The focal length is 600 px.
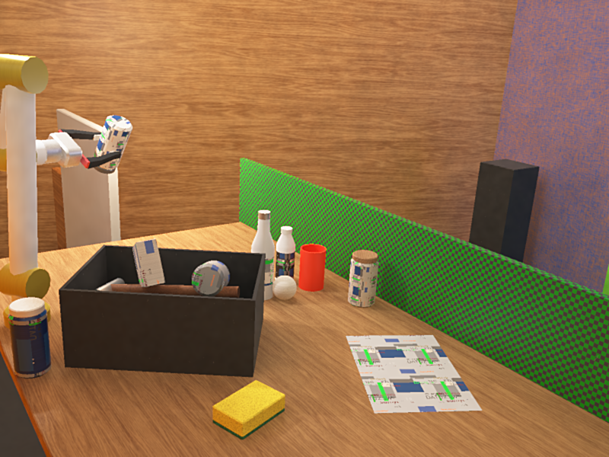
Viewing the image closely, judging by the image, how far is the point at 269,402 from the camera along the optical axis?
3.499ft

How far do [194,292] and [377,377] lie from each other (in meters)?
0.424

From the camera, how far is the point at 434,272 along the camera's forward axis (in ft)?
4.687

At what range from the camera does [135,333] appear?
3.865 feet

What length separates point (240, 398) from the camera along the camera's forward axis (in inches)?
42.25

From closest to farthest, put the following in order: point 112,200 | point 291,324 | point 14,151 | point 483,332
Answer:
point 14,151 < point 483,332 < point 291,324 < point 112,200

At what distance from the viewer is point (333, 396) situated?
1.156 meters

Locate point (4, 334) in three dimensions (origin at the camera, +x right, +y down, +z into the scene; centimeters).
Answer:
(-66.1, 23.4, 131.4)

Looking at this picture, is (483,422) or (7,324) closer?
(483,422)

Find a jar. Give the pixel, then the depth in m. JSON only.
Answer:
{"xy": [113, 141], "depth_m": 1.511}

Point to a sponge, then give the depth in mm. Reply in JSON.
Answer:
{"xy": [248, 409], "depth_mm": 1044}

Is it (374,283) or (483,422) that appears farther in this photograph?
(374,283)

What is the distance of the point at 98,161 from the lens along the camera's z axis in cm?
146.2

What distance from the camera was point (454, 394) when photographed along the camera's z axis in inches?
46.56

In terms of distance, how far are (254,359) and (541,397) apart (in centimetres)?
57.9

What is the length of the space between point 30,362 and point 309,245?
0.766m

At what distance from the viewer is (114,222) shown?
2213 mm

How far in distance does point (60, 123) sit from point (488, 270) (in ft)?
6.622

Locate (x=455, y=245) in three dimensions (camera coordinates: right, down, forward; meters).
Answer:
(0.345, 0.039, 1.363)
